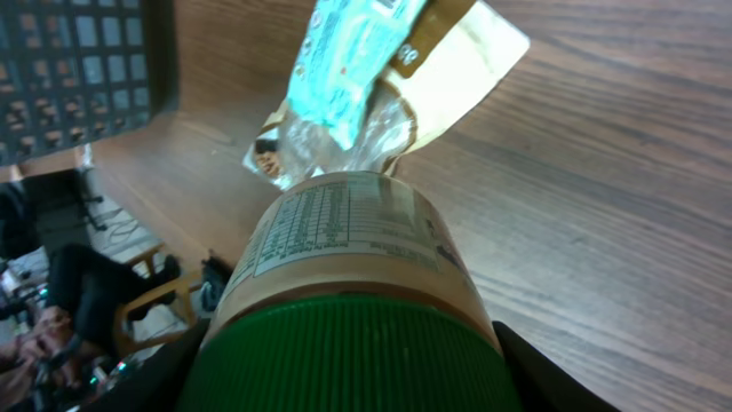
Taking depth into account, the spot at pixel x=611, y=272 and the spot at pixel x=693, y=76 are 120 mm apart.
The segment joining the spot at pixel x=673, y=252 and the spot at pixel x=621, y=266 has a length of 27 mm.
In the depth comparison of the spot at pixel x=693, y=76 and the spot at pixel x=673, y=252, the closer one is the spot at pixel x=693, y=76.
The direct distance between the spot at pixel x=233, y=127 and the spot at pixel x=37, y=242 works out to 3880 mm.
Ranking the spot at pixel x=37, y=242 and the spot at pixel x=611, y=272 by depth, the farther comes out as the spot at pixel x=37, y=242.
